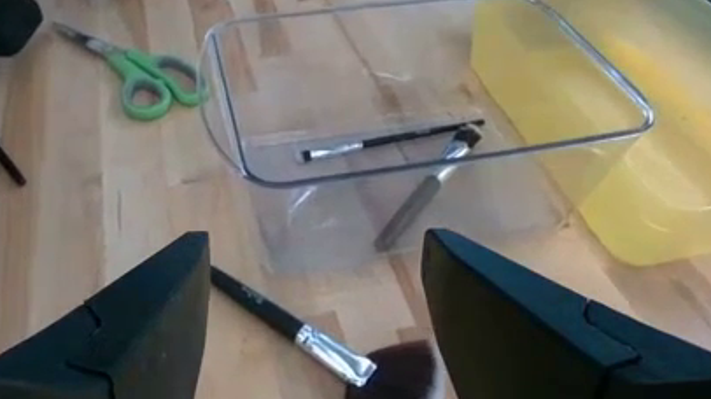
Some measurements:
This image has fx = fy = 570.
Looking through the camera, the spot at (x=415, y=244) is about 15.1 inches away.
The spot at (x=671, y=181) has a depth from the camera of 17.9 inches.
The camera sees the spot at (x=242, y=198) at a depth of 15.7 inches.
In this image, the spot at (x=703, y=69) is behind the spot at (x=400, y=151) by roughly 2.8 inches.
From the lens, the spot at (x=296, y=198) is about 12.2 inches away.
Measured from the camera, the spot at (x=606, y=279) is 15.2 inches away.
